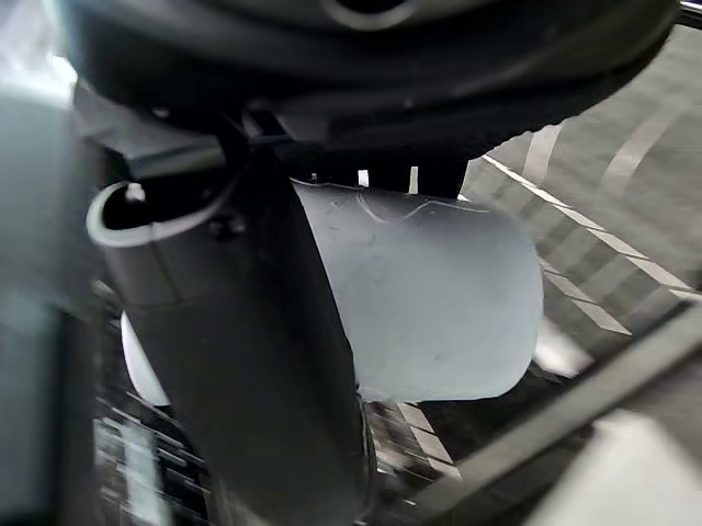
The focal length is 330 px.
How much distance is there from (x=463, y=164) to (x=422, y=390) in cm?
6.7

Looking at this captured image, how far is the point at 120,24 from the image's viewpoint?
0.038 m

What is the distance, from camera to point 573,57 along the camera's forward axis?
4.3 cm

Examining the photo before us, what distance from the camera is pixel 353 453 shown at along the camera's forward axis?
73 mm

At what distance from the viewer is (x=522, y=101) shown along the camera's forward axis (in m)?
0.049

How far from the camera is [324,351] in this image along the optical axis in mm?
63

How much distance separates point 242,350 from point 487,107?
0.175ft

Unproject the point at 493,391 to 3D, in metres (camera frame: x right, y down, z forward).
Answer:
(0.038, 0.034, 0.092)

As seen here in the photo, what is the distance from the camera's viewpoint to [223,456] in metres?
0.062

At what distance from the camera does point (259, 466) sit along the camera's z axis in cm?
6.3

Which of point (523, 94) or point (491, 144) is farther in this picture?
point (491, 144)

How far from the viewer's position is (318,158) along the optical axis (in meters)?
0.072

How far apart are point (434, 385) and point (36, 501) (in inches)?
6.39

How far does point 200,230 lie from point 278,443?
0.137 feet

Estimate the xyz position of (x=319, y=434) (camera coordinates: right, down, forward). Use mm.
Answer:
(-7, 32, 64)

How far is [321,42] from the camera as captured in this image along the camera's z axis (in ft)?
0.135

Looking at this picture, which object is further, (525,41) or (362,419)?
(362,419)

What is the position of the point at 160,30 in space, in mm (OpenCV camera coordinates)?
(-23, -28, 39)

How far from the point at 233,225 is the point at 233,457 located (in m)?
0.044

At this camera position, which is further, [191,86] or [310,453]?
[310,453]
